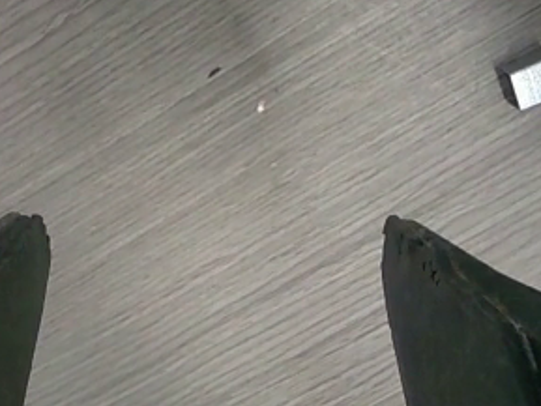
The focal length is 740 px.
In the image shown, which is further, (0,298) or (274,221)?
(274,221)

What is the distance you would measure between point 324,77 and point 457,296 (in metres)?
0.118

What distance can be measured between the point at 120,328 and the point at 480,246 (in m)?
0.118

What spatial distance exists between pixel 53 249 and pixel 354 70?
0.107 m

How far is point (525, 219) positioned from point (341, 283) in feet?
0.201

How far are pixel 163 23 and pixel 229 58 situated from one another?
0.021 metres

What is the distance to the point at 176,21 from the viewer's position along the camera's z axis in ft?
0.660

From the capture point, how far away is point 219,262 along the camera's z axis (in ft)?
0.767

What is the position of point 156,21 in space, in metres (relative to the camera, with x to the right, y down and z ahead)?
(-0.032, -0.051, 0.200)

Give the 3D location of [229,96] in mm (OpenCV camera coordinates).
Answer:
(-12, -31, 212)

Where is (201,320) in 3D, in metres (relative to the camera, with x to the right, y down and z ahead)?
(-0.023, 0.038, 0.242)

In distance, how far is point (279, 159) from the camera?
221mm

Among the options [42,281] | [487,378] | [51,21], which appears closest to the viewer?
[487,378]

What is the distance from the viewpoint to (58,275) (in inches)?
9.04

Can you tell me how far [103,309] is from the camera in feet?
0.775

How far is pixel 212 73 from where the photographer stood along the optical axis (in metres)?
0.208

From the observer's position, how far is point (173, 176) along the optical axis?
0.220m

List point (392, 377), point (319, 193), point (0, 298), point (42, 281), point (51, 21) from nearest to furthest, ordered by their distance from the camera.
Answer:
point (0, 298), point (42, 281), point (51, 21), point (319, 193), point (392, 377)

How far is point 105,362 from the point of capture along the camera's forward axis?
244mm

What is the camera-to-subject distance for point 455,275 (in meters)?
0.109

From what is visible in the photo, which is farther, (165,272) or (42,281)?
(165,272)

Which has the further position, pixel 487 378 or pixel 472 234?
pixel 472 234

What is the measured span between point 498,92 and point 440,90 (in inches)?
0.70
